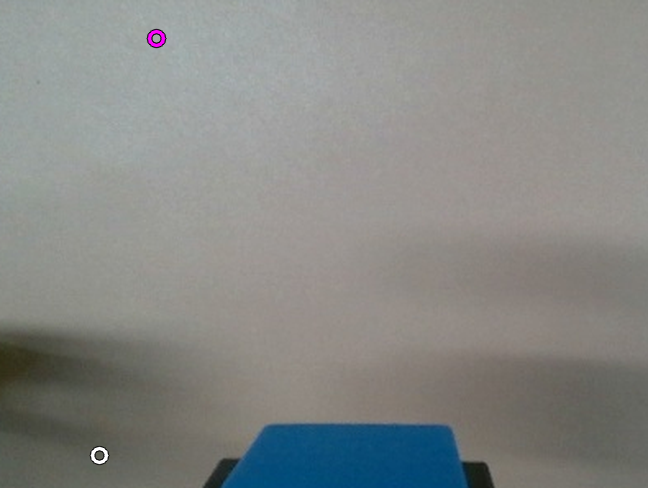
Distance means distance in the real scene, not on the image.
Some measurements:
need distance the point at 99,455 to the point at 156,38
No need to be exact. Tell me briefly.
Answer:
I'd say 9 inches.
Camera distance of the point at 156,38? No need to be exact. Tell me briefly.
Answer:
Roughly 13 inches from the viewpoint.
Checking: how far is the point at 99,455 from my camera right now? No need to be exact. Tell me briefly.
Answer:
It's 15 inches away.
